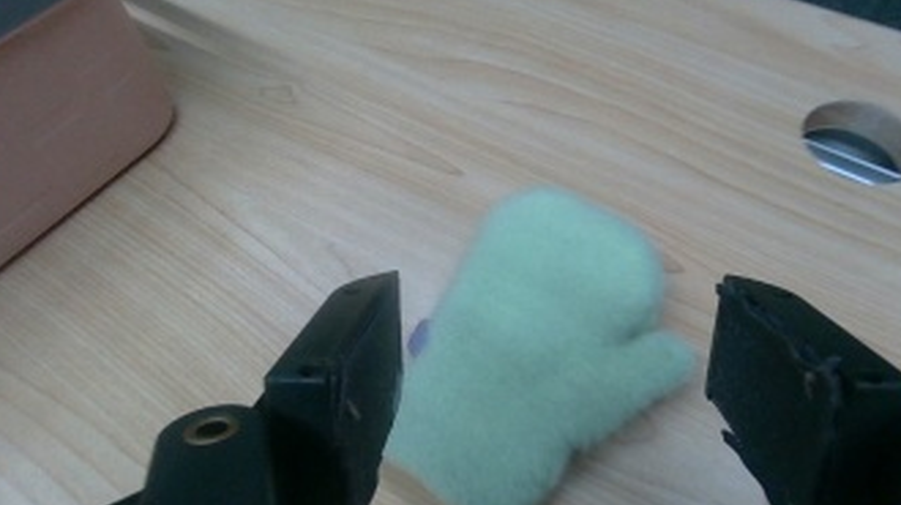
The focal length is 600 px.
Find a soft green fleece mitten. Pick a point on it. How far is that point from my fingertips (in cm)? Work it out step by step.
Where the fingertips would meet: at (545, 326), depth: about 11.2 cm
Soft green fleece mitten: at (541, 353), depth: about 18.7 cm
Forward = object depth - fingertip depth = 18.7 - 11.2 = 7.5 cm
Right of the fingertips: about 0.5 cm
Down from the fingertips: about 1.3 cm
Total distance = sqrt(forward^2 + right^2 + down^2) = sqrt(7.5^2 + 0.5^2 + 1.3^2) = 7.6 cm
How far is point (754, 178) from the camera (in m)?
0.246
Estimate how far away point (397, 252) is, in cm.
23.1
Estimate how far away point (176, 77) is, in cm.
28.6
